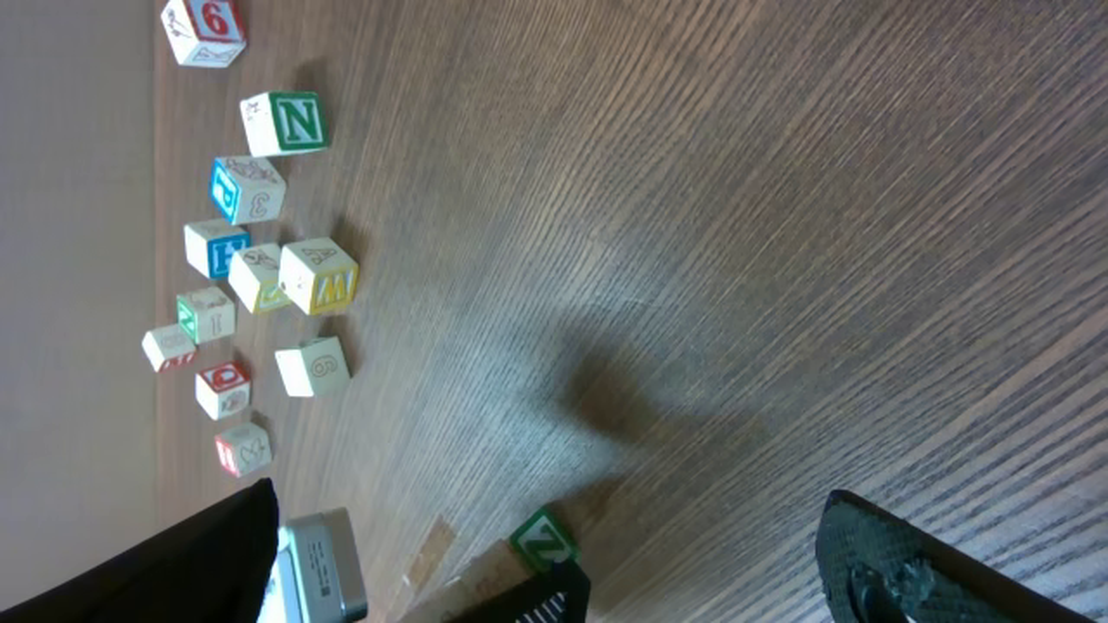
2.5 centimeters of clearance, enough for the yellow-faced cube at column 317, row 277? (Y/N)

N

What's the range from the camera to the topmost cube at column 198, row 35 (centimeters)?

about 31.3 centimeters

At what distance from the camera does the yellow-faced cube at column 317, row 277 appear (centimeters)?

about 30.5 centimeters

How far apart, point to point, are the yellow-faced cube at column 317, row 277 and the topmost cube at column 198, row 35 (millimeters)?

about 155 millimeters

